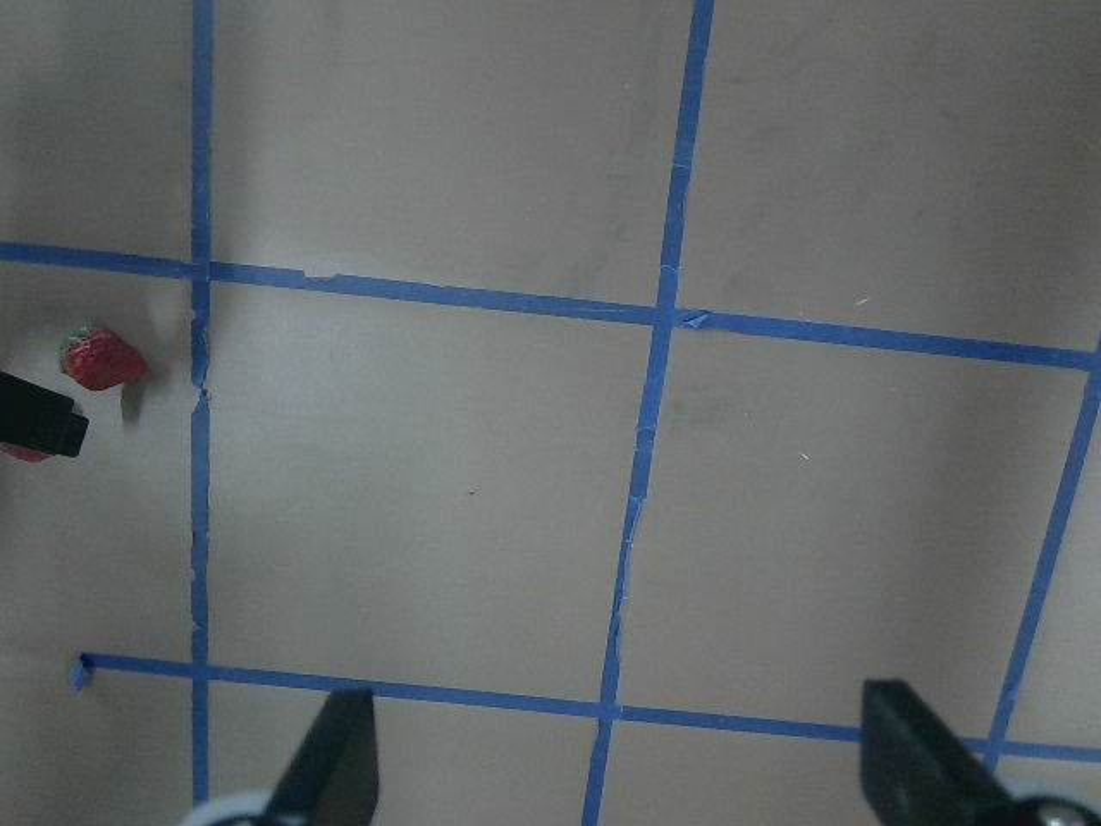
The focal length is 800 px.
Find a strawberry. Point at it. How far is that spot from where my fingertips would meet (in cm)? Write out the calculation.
Where the fingertips would meet: at (613, 703), depth ~ 16.0 cm
Strawberry: at (97, 357), depth ~ 40.0 cm
Ahead = object depth - fingertip depth = 40.0 - 16.0 = 24.0 cm
Right of the fingertips ~ -24.1 cm
Down from the fingertips ~ -8.7 cm
Straight-line distance = sqrt(ahead**2 + right**2 + down**2) = sqrt(24.0**2 + (-24.1)**2 + (-8.7)**2) = 35.1 cm
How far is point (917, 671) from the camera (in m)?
0.47
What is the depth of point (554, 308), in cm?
41.8
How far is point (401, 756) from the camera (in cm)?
48.6
